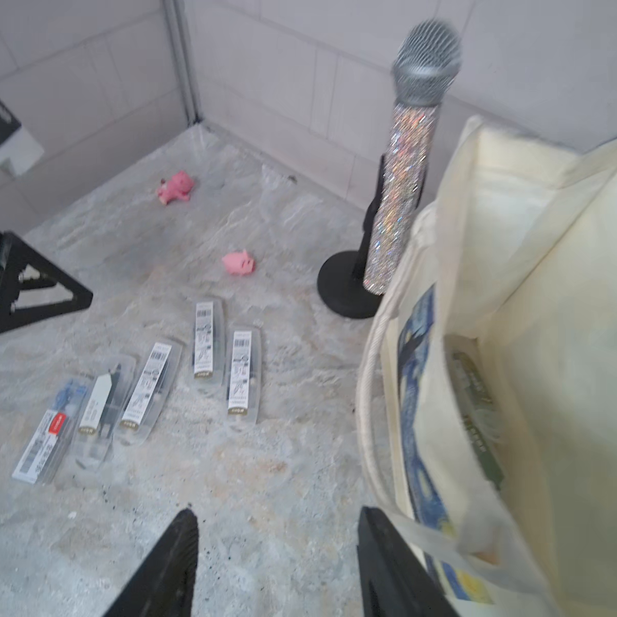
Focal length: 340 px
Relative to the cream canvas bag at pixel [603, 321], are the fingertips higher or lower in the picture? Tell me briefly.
In the picture, the fingertips appear lower than the cream canvas bag at pixel [603, 321].
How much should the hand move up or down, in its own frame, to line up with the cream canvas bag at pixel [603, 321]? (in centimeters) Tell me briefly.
It's 3.5 centimetres down.
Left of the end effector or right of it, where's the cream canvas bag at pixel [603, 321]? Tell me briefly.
The answer is right.
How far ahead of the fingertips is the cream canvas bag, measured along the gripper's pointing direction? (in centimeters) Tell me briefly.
19.6 centimetres in the pointing direction.
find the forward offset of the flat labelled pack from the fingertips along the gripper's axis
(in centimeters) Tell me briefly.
26.9 centimetres from the fingertips.
